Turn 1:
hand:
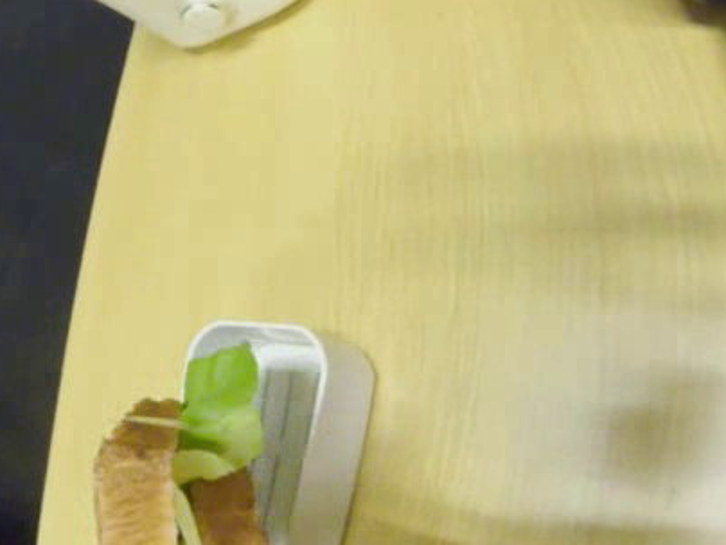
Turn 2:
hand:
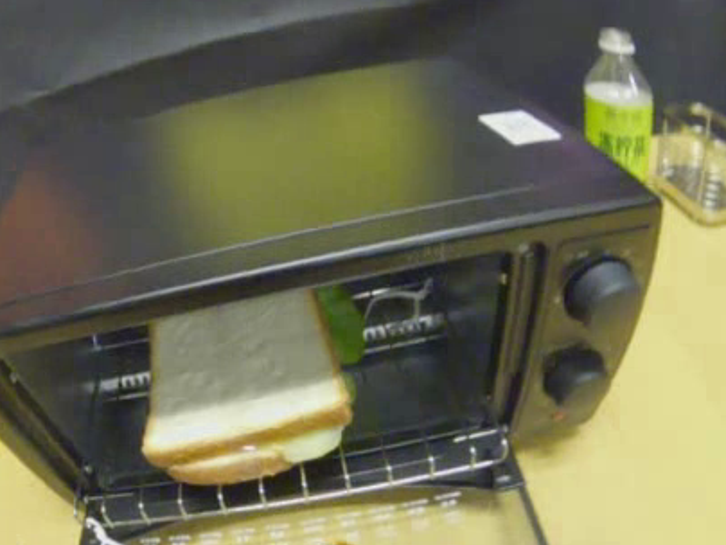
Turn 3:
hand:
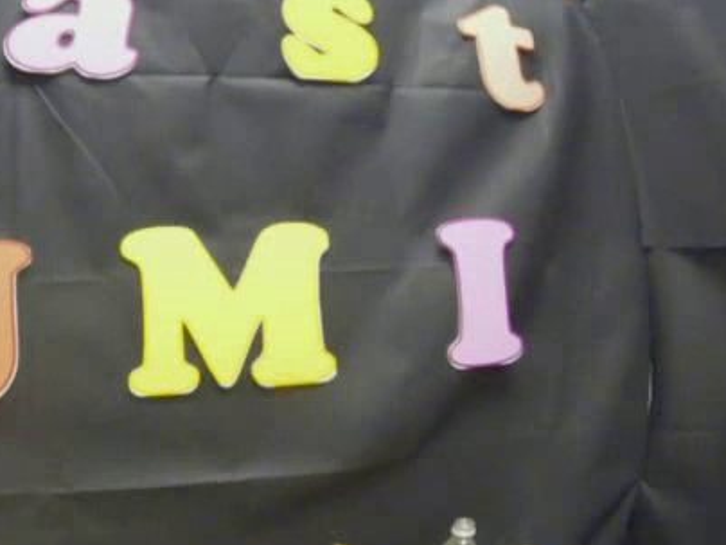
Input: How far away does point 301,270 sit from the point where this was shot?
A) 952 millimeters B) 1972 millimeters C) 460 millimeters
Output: A)
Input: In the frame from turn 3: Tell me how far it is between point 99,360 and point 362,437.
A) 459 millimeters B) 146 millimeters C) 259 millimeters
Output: A)
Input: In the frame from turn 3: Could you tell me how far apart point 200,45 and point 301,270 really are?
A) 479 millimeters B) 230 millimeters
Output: A)
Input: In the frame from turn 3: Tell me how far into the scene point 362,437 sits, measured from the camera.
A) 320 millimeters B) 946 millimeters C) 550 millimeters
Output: B)
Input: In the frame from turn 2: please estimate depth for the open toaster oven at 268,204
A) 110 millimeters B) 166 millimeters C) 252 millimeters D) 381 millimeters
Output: C)
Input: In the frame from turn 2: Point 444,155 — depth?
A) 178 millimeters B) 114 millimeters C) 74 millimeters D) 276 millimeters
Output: D)
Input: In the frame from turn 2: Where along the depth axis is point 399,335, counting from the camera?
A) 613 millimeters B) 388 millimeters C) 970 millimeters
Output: B)
